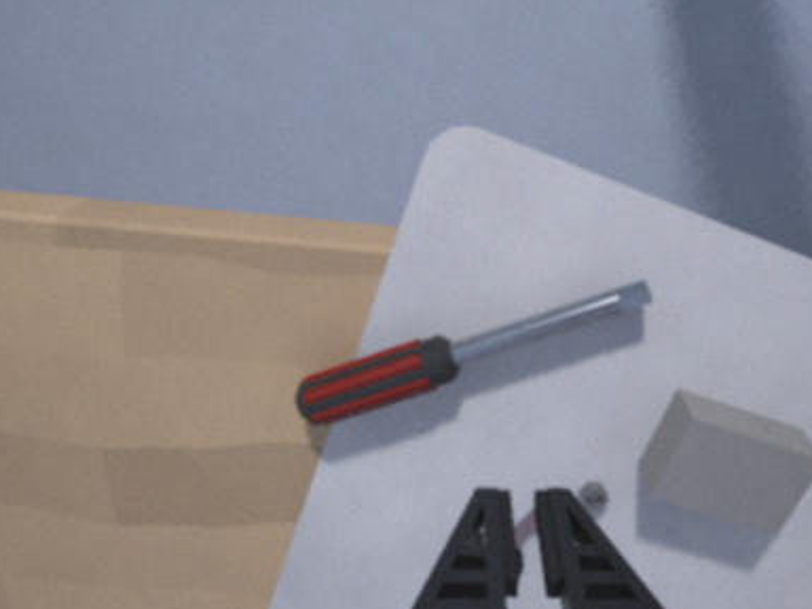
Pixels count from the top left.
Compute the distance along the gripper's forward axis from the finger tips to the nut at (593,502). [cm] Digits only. 12.8
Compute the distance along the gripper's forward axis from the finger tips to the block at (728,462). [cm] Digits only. 10.7
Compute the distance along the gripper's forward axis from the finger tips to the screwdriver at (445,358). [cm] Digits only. 11.5
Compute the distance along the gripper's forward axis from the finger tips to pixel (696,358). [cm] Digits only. 12.9
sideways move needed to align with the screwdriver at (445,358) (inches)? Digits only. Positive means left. 0.6
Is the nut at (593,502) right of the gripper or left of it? right
